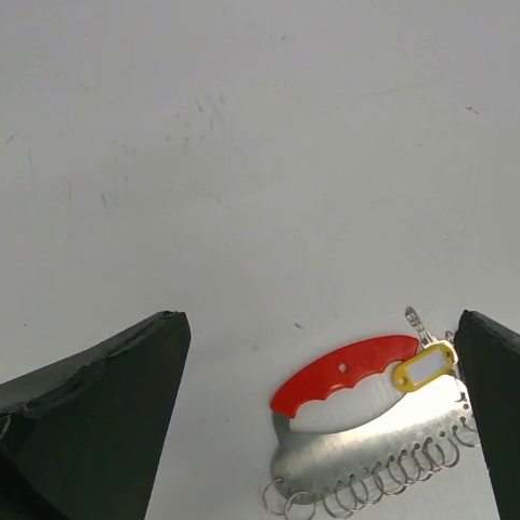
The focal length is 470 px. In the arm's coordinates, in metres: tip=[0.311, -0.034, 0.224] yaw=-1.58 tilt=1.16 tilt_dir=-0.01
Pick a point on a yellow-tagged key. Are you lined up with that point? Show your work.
Yellow-tagged key: pixel (428, 365)
Where the gripper would land if it went straight down: (318, 368)
Offset right in the image ≈ 0.082 m
Offset up in the image ≈ 0.002 m
Image right, in the arm's axes = (cos(yaw), sin(yaw)) = (cos(-1.58), sin(-1.58)) = (-0.009, -1.000)
Image up, in the arm's axes = (-sin(yaw), cos(yaw)) = (1.000, -0.009)
Move = offset right × image right + offset up × image up = 0.082 × (-0.009, -1.000) + 0.002 × (1.000, -0.009) = (0.001, -0.082) m
Target = tip + move = (0.311, -0.034) + (0.001, -0.082) = (0.312, -0.116) m
Length of the move = √(0.001² + (-0.082)²) = 0.082 m
Lined up (within 0.02 m)? 0.082 ≥ 0.02, so no
